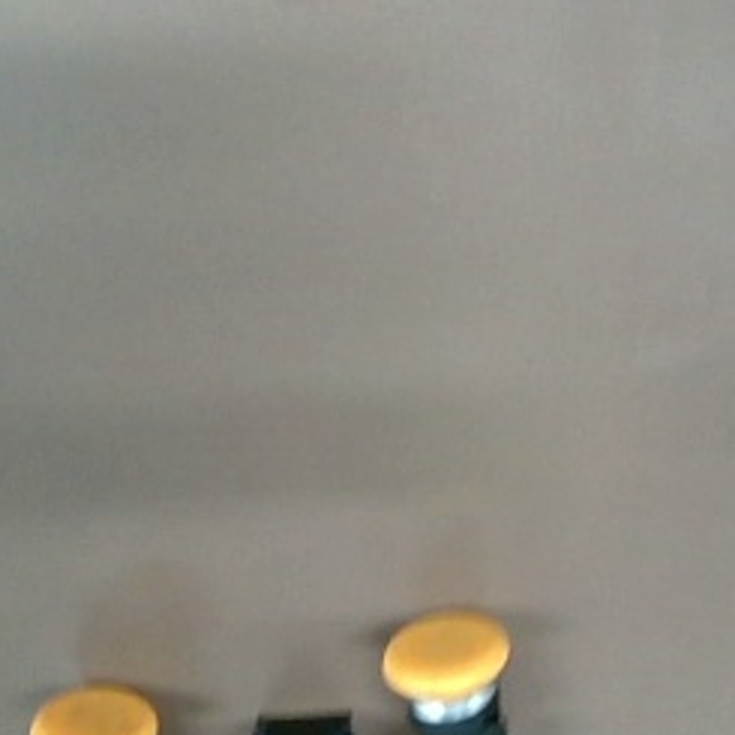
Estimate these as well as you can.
<question>Planning a pinch grasp: is the yellow-capped button at <454, 655> narrower than the 2.2 cm finger gap? Yes or no?</question>
<answer>No.</answer>
